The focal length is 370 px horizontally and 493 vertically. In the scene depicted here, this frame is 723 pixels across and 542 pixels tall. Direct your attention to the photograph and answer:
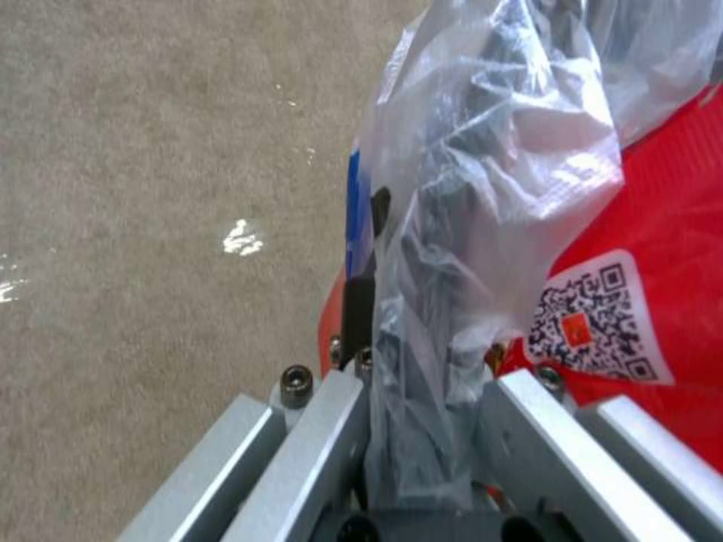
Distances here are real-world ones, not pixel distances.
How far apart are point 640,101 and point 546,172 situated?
32mm

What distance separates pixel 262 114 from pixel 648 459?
60.7 cm

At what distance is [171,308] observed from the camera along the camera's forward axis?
0.440m

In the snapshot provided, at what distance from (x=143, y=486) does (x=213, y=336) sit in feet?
0.450

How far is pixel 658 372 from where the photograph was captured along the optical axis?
8.7cm

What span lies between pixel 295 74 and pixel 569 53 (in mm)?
625

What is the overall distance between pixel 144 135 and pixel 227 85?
14.5 centimetres

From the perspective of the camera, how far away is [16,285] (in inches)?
15.21

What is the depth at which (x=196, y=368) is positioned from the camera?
0.429 metres

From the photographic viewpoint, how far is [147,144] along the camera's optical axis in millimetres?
498

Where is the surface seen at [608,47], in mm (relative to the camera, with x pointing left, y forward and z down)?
(-67, 100, -46)

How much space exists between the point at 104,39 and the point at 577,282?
2.158 ft

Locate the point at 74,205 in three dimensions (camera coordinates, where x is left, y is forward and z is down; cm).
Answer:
(34.3, 43.5, -5.8)

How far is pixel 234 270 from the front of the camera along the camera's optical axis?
48.8 cm

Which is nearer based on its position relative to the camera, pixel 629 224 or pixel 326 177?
pixel 629 224

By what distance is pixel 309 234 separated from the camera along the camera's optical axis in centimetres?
55.3

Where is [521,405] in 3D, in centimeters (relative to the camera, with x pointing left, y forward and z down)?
(-3.4, 7.9, 2.2)

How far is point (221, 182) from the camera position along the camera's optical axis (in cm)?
52.3

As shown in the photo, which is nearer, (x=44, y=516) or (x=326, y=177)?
(x=44, y=516)

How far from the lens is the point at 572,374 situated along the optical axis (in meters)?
0.104

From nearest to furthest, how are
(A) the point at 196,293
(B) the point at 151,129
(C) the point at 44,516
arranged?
(C) the point at 44,516, (A) the point at 196,293, (B) the point at 151,129

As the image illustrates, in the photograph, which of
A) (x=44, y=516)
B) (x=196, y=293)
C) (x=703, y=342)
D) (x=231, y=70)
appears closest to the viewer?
(x=703, y=342)
